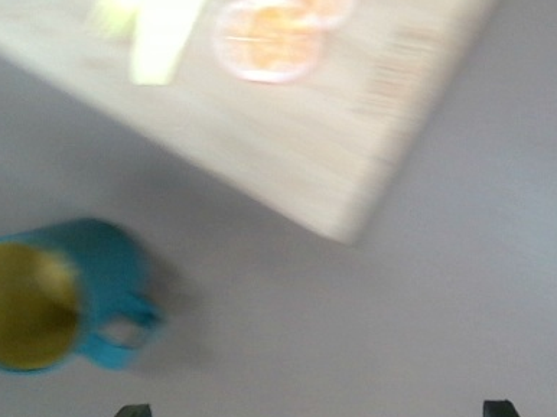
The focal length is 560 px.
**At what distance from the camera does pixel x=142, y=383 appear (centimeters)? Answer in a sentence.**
In camera coordinates, pixel x=142, y=383 has a depth of 44.0 cm.

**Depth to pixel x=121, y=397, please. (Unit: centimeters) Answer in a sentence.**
The distance between the lens and pixel x=121, y=397 is 44.3 cm.

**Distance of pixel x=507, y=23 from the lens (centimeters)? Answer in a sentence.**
Looking through the camera, pixel x=507, y=23 is about 36.9 cm away.

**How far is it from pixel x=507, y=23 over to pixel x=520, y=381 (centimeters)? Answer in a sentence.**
As the crow flies, pixel x=507, y=23 to pixel x=520, y=381 is 25.5 cm.

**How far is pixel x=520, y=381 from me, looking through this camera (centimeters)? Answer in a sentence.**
Looking through the camera, pixel x=520, y=381 is about 38.4 cm away.

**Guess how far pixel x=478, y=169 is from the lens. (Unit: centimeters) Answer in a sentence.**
The range from the camera to pixel x=478, y=169 is 37.9 cm.

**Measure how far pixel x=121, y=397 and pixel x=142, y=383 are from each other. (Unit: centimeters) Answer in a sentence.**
Between pixel x=121, y=397 and pixel x=142, y=383, the distance is 2.0 cm.

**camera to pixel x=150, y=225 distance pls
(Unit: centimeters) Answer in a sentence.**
From where the picture was taken, pixel x=150, y=225 is about 42.7 cm away.

